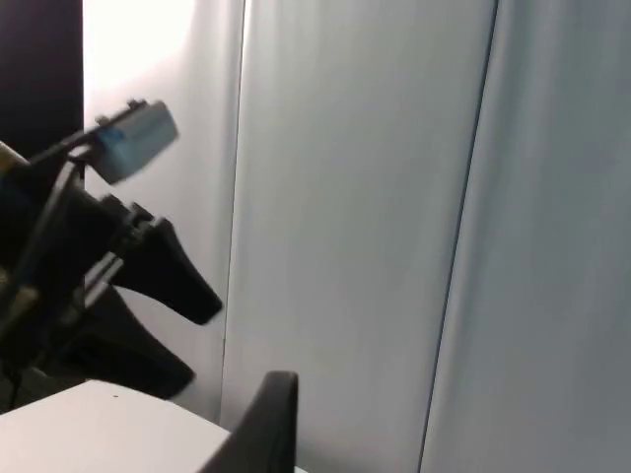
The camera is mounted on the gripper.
Depth comparison of the grey partition wall at x=394, y=197 and point x=517, y=69: the farther is the grey partition wall at x=394, y=197.
The segment joining the grey partition wall at x=394, y=197 and point x=29, y=36 has a length of 221.2 centimeters.
From the viewpoint of this photo, point x=598, y=411 is 70.1 centimeters away.
